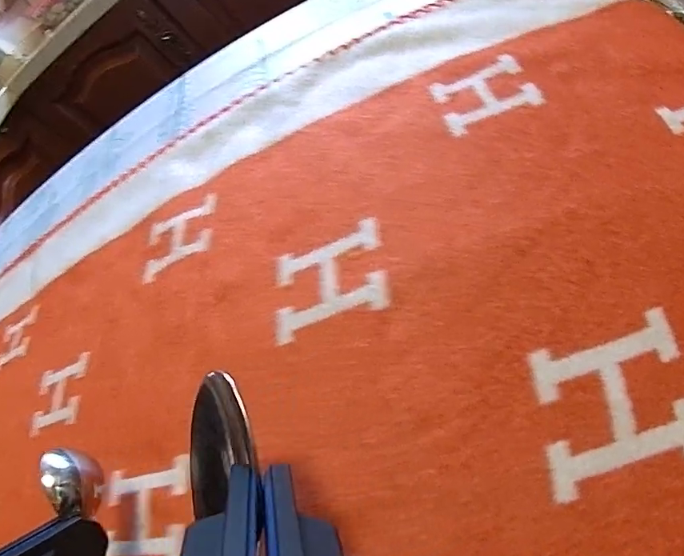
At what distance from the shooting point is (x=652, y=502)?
9.7 centimetres

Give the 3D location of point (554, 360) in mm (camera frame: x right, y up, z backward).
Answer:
(63, -22, -132)

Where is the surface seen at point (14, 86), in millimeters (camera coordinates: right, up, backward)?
(-623, 415, -765)

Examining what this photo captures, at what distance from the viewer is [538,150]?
177 millimetres

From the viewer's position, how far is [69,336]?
10.40 inches

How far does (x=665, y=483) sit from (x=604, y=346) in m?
0.043

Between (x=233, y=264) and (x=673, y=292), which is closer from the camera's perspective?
(x=673, y=292)

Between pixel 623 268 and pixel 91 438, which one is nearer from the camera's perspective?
pixel 623 268

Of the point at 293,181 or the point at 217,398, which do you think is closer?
the point at 217,398

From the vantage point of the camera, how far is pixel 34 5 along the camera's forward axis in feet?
3.180

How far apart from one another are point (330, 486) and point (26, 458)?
197 millimetres

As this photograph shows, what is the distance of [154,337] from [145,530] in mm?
94

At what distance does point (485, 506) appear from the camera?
11.8cm

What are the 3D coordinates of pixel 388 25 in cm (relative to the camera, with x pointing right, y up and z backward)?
(3.5, 16.2, -28.5)

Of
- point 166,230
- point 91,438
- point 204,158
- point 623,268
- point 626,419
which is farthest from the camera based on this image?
point 204,158

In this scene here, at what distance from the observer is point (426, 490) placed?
0.420 feet

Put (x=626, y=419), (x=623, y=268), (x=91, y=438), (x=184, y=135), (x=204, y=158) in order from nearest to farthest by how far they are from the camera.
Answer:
(x=626, y=419), (x=623, y=268), (x=91, y=438), (x=204, y=158), (x=184, y=135)

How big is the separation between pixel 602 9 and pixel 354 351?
225mm

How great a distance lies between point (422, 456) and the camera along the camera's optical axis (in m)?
0.134

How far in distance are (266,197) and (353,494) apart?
0.152 m

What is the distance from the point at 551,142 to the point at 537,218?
3.9 cm

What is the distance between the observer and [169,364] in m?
0.207

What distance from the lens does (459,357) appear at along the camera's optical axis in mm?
147
